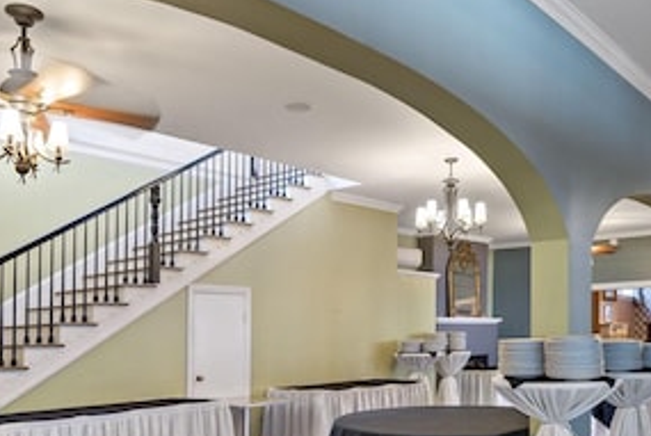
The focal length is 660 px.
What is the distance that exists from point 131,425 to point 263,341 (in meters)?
2.74

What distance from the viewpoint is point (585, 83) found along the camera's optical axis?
4.34m

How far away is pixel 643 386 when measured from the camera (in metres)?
3.87

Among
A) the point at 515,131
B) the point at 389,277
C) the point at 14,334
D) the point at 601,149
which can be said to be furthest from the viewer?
the point at 389,277

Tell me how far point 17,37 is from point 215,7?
221cm

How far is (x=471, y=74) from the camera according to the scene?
3.32m

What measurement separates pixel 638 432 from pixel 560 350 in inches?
48.2

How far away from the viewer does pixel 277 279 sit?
802 centimetres

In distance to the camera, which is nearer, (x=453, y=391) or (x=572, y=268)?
(x=572, y=268)

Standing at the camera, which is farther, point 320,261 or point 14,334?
point 320,261

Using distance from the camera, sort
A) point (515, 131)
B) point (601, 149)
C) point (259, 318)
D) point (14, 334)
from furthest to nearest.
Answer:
point (259, 318), point (14, 334), point (601, 149), point (515, 131)

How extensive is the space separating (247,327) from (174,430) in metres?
2.22

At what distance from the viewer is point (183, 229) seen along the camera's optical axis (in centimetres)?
828

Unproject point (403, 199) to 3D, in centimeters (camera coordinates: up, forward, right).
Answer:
(21, 916, 108)

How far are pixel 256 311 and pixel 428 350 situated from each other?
2348mm

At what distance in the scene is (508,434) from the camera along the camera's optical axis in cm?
364

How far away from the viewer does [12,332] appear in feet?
22.0

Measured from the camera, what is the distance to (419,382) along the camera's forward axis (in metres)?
8.34

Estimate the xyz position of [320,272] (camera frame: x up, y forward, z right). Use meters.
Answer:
(-0.73, 8.52, -0.04)

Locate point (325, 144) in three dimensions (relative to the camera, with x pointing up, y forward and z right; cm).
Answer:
(65, 635, 1)

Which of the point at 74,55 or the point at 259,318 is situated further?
the point at 259,318

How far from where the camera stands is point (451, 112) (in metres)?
3.37

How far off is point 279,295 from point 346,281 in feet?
3.81
